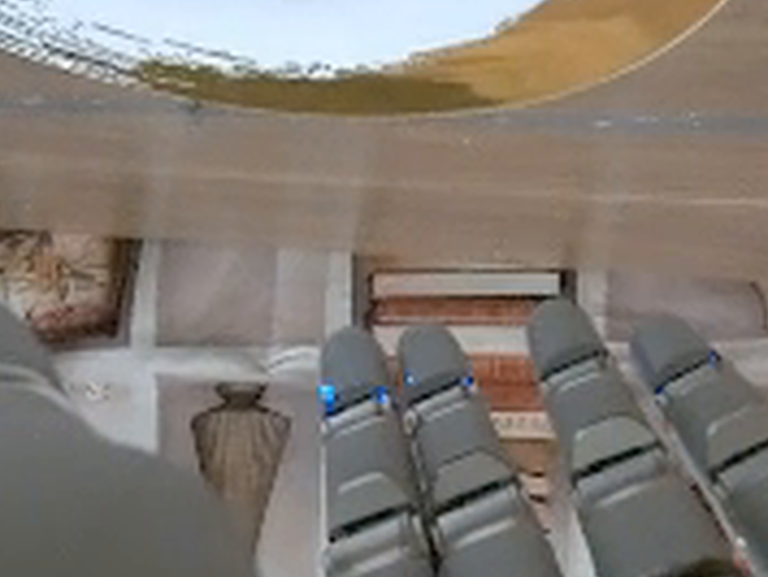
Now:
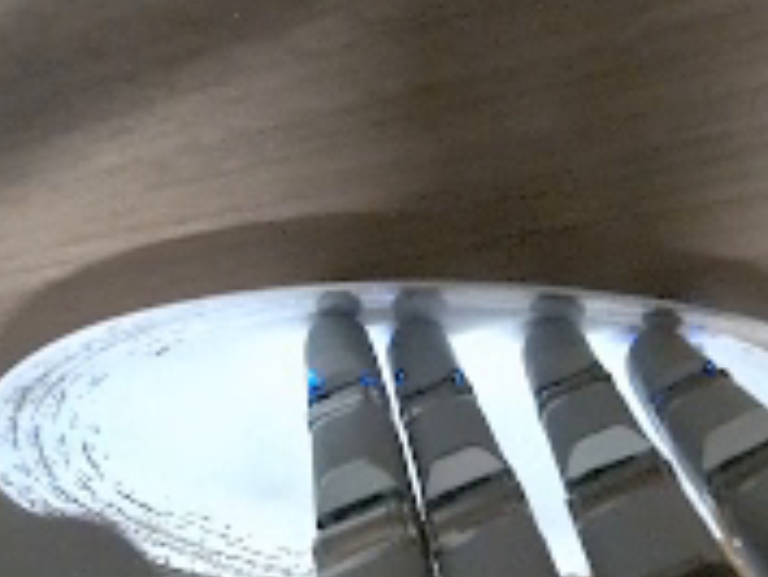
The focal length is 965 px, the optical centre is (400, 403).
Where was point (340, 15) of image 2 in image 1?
out of view
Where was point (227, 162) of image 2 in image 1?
out of view
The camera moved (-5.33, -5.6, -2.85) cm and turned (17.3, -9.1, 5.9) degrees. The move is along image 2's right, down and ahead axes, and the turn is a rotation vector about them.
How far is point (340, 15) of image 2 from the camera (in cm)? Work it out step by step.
Same point in image 1: out of view, so can't triangulate
Estimated depth ~ 9.6 cm
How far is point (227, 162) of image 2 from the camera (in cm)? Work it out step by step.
Same point in image 1: out of view, so can't triangulate
Estimated depth ~ 11.9 cm
